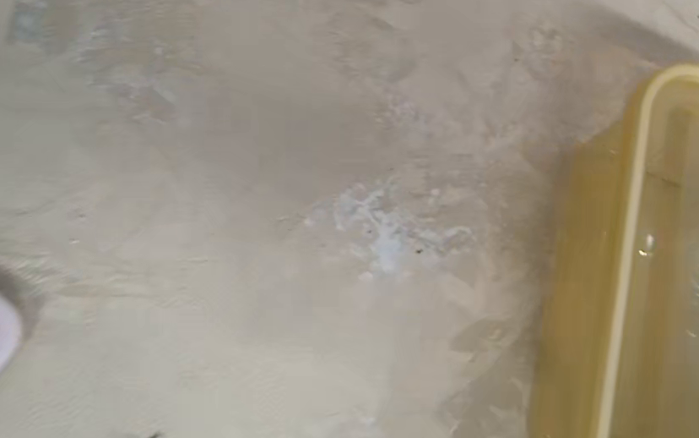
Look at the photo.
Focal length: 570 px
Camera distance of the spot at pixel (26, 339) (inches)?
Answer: 8.7 in
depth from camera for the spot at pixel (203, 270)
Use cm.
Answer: 23.5 cm
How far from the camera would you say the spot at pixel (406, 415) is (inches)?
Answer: 9.3 in
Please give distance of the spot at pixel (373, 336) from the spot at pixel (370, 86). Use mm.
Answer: 104 mm
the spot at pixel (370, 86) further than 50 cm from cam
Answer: no
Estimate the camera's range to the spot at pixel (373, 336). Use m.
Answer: 0.240 m
